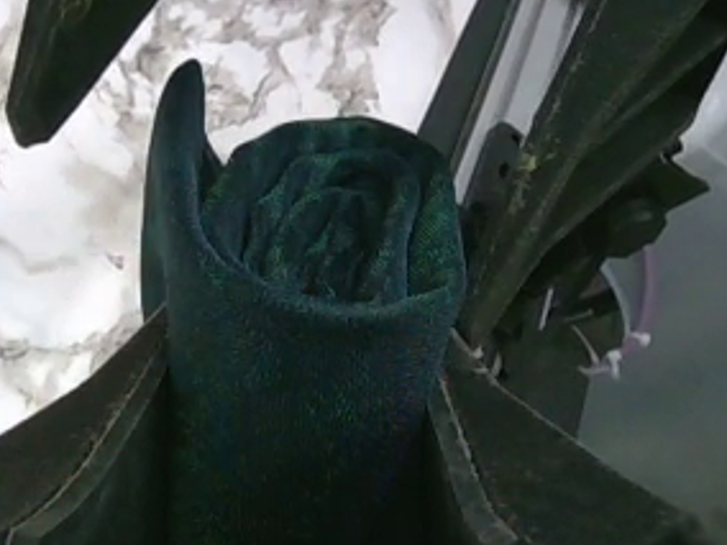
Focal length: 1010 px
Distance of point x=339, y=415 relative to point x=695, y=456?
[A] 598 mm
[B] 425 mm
[A]
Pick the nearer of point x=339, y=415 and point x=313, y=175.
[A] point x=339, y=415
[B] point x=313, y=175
[A]
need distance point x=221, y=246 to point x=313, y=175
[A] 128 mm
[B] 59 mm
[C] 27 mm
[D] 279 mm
[C]
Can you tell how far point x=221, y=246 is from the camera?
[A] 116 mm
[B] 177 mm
[A]
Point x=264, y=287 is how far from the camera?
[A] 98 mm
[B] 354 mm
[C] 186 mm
[A]
